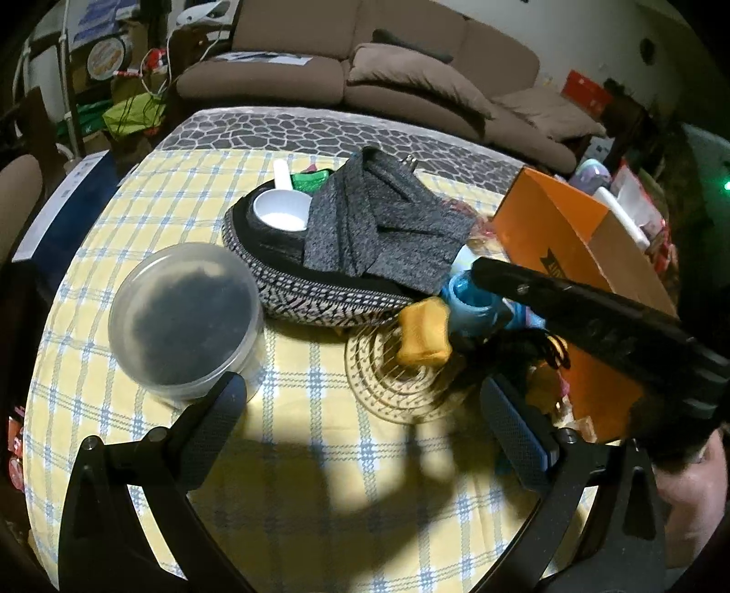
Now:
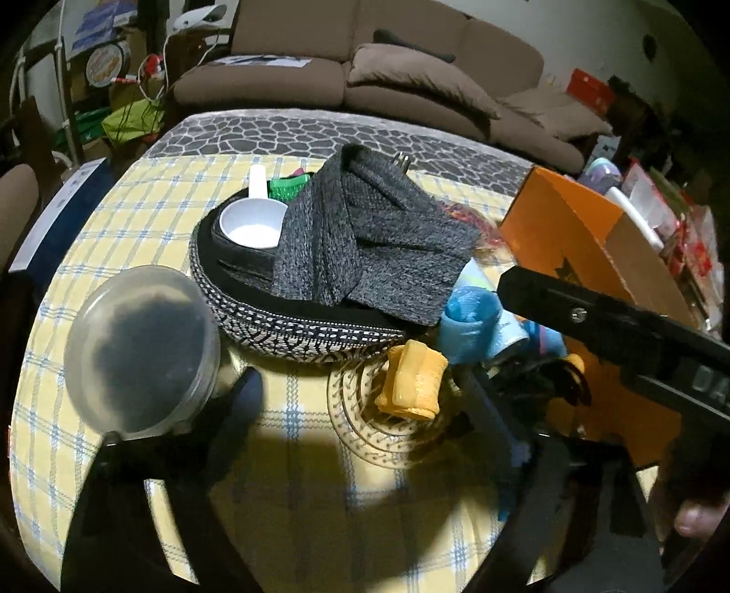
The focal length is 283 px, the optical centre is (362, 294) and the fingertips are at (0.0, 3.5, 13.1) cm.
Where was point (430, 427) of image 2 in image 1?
[435, 383]
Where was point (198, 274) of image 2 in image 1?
[238, 251]
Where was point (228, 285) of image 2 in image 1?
[268, 259]
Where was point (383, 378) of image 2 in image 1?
[394, 341]
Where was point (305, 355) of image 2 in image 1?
[332, 318]
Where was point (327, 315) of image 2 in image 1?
[353, 284]
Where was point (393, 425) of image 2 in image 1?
[402, 384]
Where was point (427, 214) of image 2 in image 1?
[431, 206]
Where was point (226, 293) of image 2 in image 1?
[267, 265]
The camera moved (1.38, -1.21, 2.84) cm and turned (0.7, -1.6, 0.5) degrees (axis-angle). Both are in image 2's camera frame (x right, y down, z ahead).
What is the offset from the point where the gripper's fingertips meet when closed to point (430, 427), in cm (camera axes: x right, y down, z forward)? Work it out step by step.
Same point in image 1: (435, 383)
Lens distortion: too large to triangulate
Depth by eye ≈ 14.3 cm
Right of the camera ≈ 3.8 cm
Down from the camera ≈ 7.4 cm
From the fingertips = (right, down, depth) - fingertips = (3.8, 7.4, 14.3) - (0.0, 3.5, 13.1) = (3.8, 3.9, 1.2) cm
If I closed now, would that point be between the fingertips? no
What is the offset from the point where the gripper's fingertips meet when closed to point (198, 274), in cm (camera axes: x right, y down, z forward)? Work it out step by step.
Same point in image 1: (238, 251)
Lens distortion: too large to triangulate
Depth by eye ≈ 12.2 cm
Right of the camera ≈ -8.1 cm
Down from the camera ≈ -1.0 cm
From the fingertips = (right, down, depth) - fingertips = (-8.1, -1.0, 12.2) - (0.0, 3.5, 13.1) = (-8.1, -4.5, -0.9) cm
If I closed now, would that point be between the fingertips? no
